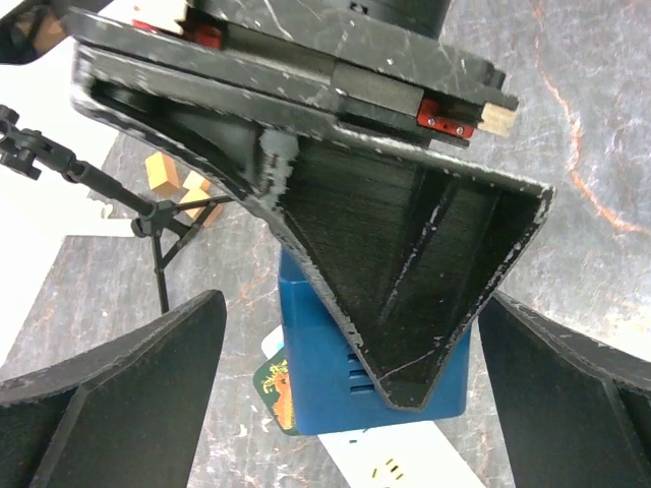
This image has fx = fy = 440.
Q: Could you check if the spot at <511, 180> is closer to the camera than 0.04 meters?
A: No.
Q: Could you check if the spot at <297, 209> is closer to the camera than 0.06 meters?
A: No.
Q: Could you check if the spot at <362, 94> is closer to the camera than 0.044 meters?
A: No.
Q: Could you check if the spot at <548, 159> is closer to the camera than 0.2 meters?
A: No.
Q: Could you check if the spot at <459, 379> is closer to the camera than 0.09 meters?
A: No.
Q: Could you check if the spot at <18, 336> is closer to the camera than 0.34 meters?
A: No.
